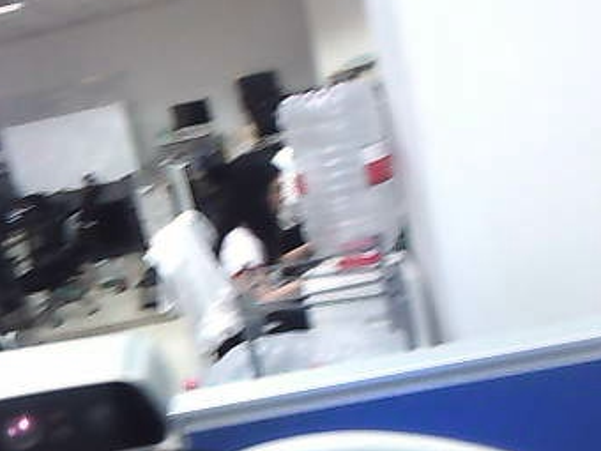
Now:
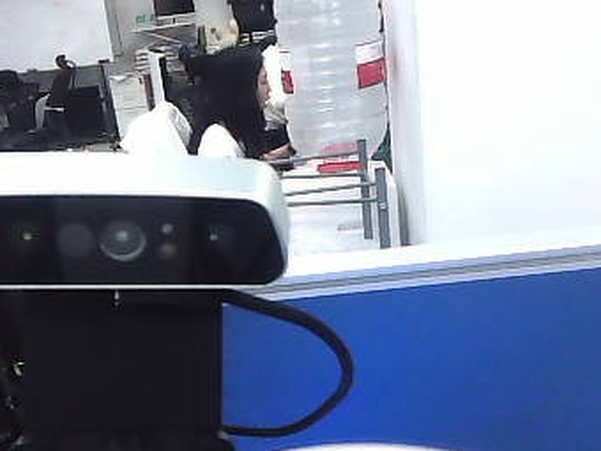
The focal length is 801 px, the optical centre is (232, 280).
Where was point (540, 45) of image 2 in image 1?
[538, 132]
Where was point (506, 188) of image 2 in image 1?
[524, 270]
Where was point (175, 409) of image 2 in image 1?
moved
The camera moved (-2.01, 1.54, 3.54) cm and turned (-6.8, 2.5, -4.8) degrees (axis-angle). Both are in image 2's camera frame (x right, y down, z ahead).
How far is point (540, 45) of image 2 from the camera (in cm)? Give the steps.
Match in image 1: (538, 132)
Lens distortion: small
Corrected for the turn = (538, 132) rotated by (6.8, -2.5, 4.8) degrees = (522, 60)
Disparity in x = 522 - 540 = -18 px
Pixels from centre = 522 - 232 = 290 px
Depth = (focal length × move right - pixels from centre × move ahead) / disparity = (801 × (-2.01) - 290 × 3.54) / (-18) = (-1610.01 - 1026.6) / (-18) = -2636.61 / (-18) = 146.5 cm
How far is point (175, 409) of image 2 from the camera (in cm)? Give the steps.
Match in image 1: it moved, so can't triangulate
Estimated depth ≈ 19.5 cm
